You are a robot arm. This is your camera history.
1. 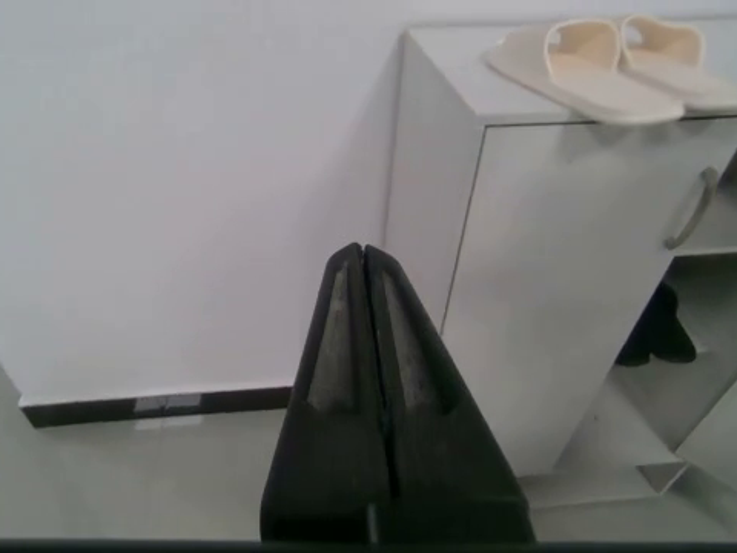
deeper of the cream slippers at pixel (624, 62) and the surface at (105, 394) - the surface at (105, 394)
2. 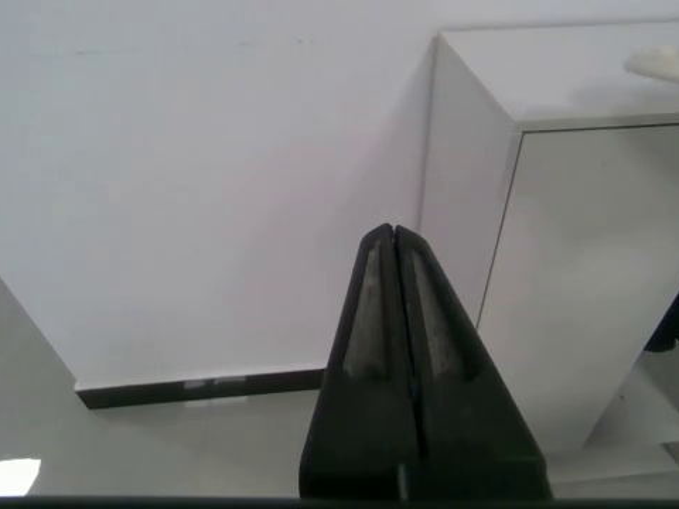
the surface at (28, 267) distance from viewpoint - 789 millimeters
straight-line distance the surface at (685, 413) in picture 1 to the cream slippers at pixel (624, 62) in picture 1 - 595 millimeters
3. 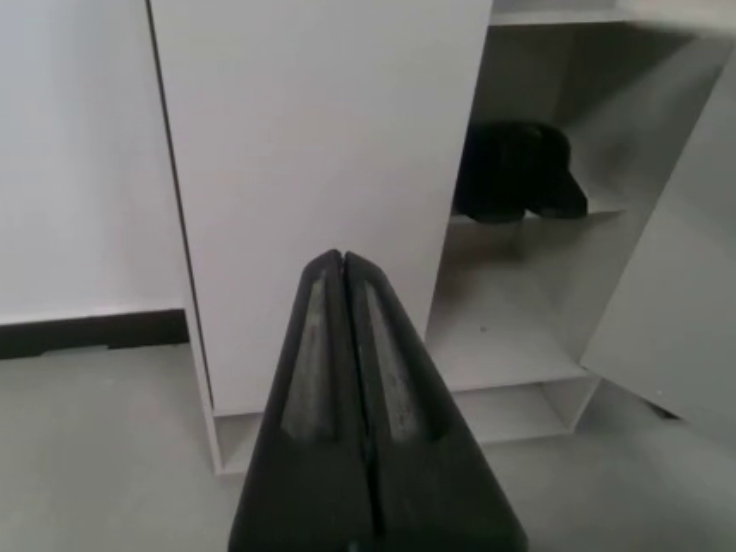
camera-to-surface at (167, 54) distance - 443 millimeters
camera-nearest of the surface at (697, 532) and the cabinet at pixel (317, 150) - the cabinet at pixel (317, 150)
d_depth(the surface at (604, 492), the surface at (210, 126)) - 333 millimeters
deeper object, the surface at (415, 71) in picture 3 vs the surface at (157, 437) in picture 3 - the surface at (157, 437) in picture 3
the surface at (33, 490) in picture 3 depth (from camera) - 721 millimeters
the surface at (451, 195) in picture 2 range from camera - 594 millimeters
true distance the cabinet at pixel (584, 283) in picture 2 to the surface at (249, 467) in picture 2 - 752 millimeters
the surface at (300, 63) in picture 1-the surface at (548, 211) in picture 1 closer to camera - the surface at (548, 211) in picture 1
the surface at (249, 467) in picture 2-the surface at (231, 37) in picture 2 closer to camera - the surface at (231, 37) in picture 2
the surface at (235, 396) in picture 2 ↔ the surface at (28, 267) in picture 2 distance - 501 millimeters
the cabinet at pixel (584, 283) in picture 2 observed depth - 541 millimeters
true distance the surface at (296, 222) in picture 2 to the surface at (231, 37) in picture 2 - 295 millimeters
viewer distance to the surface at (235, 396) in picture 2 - 1067 millimeters
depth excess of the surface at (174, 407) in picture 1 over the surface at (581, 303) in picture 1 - 408 millimeters
